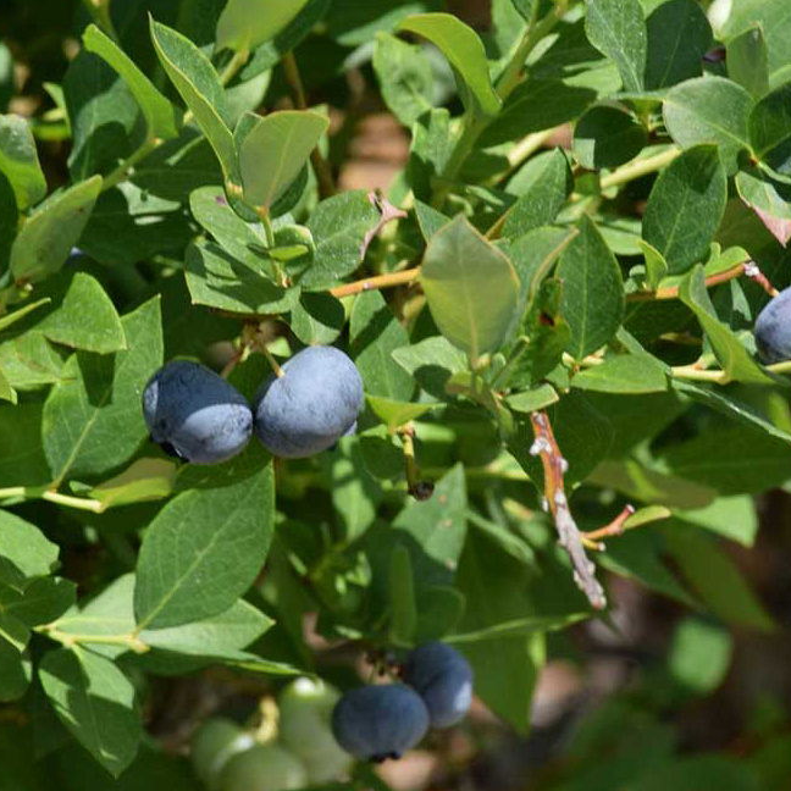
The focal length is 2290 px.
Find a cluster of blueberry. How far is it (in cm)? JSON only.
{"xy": [272, 413], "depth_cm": 26.3}
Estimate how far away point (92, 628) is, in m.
0.31
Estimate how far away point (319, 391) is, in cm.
25.8
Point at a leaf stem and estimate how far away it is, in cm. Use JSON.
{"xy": [3, 497], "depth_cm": 29.1}
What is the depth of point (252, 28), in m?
0.28
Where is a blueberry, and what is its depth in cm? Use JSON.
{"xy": [308, 404], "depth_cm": 25.8}
